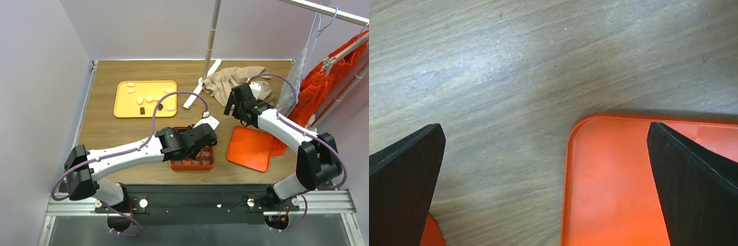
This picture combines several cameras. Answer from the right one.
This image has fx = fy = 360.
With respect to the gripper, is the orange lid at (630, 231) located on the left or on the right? right
